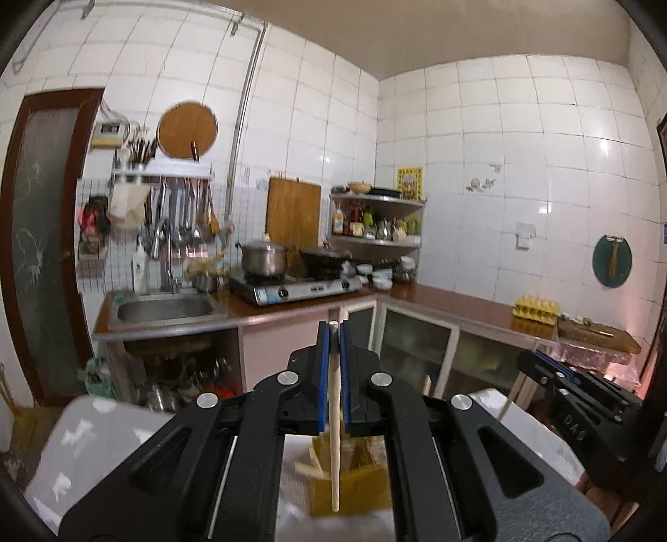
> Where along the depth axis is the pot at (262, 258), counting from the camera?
1.225 metres
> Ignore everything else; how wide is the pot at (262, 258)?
0.233 metres
